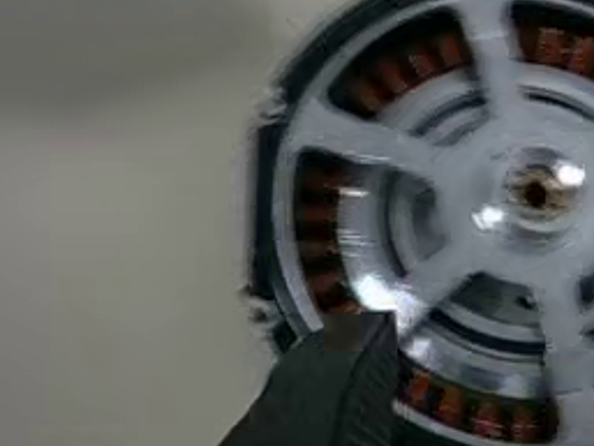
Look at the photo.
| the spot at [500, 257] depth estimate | 14.4 centimetres |
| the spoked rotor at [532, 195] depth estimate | 14.7 centimetres |
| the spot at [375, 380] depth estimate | 8.9 centimetres |
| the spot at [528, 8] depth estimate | 15.9 centimetres |
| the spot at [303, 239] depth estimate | 14.9 centimetres |
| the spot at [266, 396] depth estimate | 8.3 centimetres |
